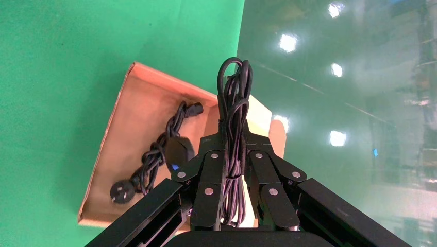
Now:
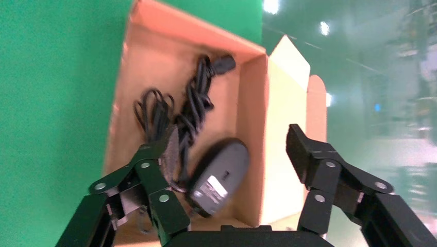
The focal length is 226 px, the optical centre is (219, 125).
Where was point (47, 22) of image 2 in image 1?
[76, 73]
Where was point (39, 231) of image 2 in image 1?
[43, 205]
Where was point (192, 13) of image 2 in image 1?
[177, 70]
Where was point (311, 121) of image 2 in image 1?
hidden
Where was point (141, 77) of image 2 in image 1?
[131, 111]
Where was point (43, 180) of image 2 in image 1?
[53, 171]
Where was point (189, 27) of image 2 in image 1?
[169, 81]
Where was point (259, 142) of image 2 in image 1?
hidden
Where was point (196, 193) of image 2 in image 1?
hidden
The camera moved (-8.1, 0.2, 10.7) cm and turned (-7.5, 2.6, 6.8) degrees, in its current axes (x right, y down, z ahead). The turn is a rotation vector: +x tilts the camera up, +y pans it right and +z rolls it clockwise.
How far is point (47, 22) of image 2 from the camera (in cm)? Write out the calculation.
Same point in image 1: (76, 73)
Lens distortion: small
Without the rotation = (76, 73) rotated by (7.5, -2.6, -6.8) degrees = (48, 58)
Shift in y = 58 - 22 = 36 px
Pixels from centre = 58 - 125 = -67 px
Depth = (focal length · move down - pixels from centre · move ahead) / shift = (226 · 0.2 - (-67) · 10.7) / 36 = (45.2 - (-716.9)) / 36 = 762.1 / 36 = 21.2 cm
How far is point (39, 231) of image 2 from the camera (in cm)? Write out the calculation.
Same point in image 1: (43, 205)
Lens distortion: small
Without the rotation = (43, 205) rotated by (7.5, -2.6, -6.8) degrees = (43, 196)
Shift in y = 196 - 231 = -35 px
Pixels from centre = 196 - 125 = 71 px
Depth = (focal length · move down - pixels from centre · move ahead) / shift = (226 · 0.2 - 71 · 10.7) / (-35) = (45.2 - 759.7) / (-35) = -714.5 / (-35) = 20.4 cm
